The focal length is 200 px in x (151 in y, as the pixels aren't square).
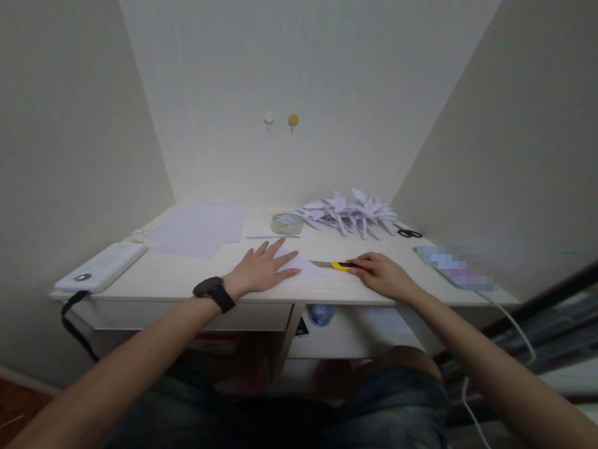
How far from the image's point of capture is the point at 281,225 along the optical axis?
53.2 centimetres

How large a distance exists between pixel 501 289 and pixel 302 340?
47.5 cm

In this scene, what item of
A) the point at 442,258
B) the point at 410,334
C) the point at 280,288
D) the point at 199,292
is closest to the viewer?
the point at 199,292

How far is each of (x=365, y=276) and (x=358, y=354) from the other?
1.188 ft

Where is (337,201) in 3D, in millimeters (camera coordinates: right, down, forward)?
(116, -98, 646)

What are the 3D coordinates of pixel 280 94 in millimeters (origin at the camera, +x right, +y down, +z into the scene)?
(-54, -466, 531)

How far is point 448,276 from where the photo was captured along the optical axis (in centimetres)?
43.7

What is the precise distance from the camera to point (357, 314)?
2.130 feet

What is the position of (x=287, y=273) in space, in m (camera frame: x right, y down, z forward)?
(-0.024, 0.126, 0.376)

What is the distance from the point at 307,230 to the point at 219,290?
0.349 metres

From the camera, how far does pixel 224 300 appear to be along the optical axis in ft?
0.881

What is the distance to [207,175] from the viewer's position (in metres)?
0.631

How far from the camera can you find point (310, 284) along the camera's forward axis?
0.375m

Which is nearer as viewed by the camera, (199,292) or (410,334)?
(199,292)

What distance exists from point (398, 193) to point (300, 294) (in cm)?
60.7

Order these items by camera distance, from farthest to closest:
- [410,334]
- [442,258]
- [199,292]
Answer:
[410,334] → [442,258] → [199,292]

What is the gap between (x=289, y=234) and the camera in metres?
0.537

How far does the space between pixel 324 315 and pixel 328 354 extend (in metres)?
0.119

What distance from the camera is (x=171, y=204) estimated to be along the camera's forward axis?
2.092 feet

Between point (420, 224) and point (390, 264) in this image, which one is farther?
point (420, 224)

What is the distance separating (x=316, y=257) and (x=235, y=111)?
1.878ft

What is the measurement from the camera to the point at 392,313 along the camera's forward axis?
2.162 ft
